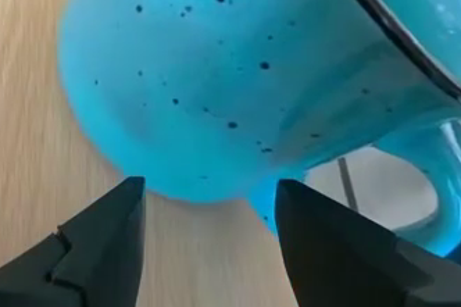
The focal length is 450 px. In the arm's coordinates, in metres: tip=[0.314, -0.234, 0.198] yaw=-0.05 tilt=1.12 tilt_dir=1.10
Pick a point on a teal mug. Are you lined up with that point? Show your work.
Teal mug: pixel (281, 29)
Where the gripper would land if lowered vertically: (114, 243)
Error right in the image: about -0.013 m, after correcting for the viewing angle (in raw pixels, the point is right of the landing spot)
Error up in the image: about 0.021 m
Image right, in the arm's axes = (cos(yaw), sin(yaw)) = (cos(-0.05), sin(-0.05)) = (0.999, -0.050)
Image up, in the arm's axes = (-sin(yaw), cos(yaw)) = (0.050, 0.999)
Move = error right * image right + error up * image up = -0.013 * (0.999, -0.050) + 0.021 * (0.050, 0.999) = (-0.012, 0.022) m
New position = tip + move = (0.314, -0.234) + (-0.012, 0.022) = (0.302, -0.212) m
Distance to move = sqrt((-0.012)^2 + 0.022^2) = 0.025 m
Lined up (within 0.02 m)? 0.025 >= 0.02, so no
